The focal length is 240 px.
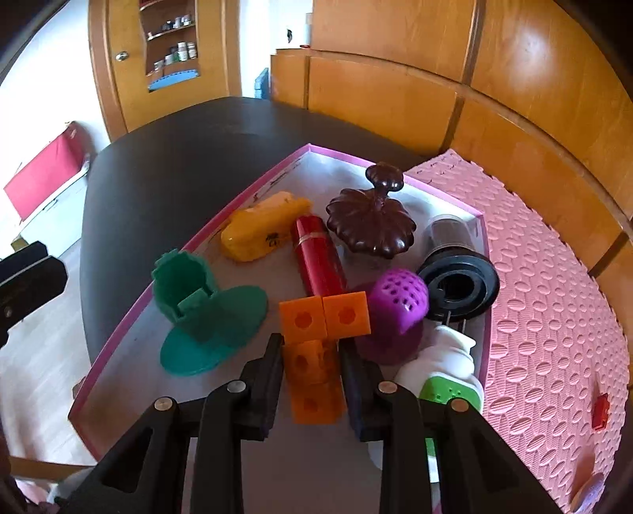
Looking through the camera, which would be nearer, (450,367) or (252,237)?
(450,367)

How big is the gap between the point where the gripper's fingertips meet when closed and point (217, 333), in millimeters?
55

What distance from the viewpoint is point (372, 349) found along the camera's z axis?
0.428 ft

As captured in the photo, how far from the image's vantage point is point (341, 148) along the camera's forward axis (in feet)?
1.143

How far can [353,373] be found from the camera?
0.085 meters

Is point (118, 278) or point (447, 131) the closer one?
point (118, 278)

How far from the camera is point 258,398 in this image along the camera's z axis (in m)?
0.072

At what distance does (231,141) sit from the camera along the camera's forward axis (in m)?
0.371

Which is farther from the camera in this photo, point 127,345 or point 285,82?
point 285,82

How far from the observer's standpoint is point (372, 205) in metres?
0.150

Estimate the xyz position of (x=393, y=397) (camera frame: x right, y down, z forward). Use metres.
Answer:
(0.027, 0.040, 0.070)

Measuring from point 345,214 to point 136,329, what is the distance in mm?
149

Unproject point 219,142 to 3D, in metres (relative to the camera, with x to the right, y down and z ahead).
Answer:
(-0.168, -0.244, 0.371)

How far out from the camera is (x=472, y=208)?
18.1 centimetres

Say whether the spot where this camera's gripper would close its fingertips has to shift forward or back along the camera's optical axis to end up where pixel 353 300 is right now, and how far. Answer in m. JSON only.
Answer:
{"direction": "back", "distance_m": 0.023}

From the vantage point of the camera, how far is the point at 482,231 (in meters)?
0.169

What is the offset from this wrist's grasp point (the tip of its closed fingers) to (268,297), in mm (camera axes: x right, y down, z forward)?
(-27, -23, 19)

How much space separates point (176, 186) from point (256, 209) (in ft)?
0.679

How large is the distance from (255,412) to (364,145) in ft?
1.361

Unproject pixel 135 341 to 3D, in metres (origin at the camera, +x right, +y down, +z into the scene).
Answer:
(-0.106, 0.040, 0.115)

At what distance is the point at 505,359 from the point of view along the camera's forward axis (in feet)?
0.443

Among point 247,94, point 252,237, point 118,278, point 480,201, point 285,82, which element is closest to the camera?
point 252,237

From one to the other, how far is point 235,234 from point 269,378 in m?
0.093

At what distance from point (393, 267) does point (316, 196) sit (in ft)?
0.305

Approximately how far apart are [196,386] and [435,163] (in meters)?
0.371

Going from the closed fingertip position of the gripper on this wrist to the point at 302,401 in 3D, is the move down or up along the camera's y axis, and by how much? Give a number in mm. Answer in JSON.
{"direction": "down", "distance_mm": 19}

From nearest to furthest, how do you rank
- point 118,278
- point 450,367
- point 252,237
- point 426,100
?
point 450,367 < point 252,237 < point 118,278 < point 426,100
